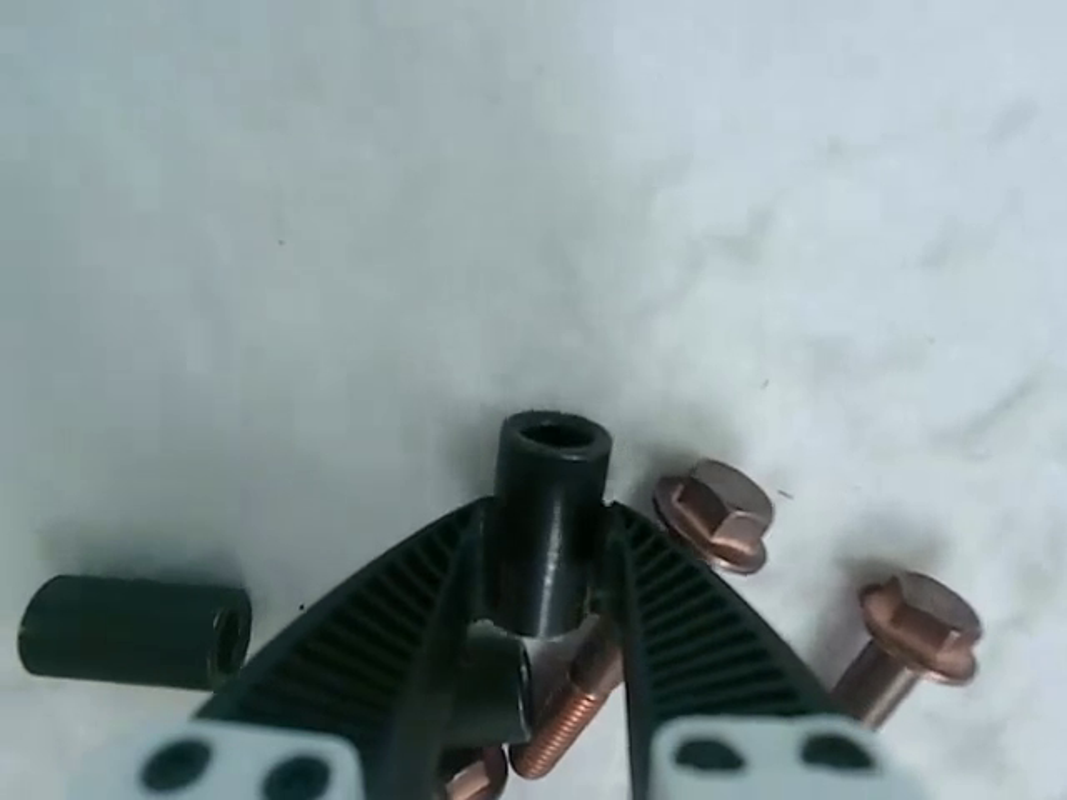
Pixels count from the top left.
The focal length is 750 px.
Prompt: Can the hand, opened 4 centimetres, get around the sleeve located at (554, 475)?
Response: Yes.

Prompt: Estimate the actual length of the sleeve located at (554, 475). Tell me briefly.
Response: It comes to about 3.6 centimetres.

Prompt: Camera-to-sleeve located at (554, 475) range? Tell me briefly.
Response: Estimated at 11.1 centimetres.

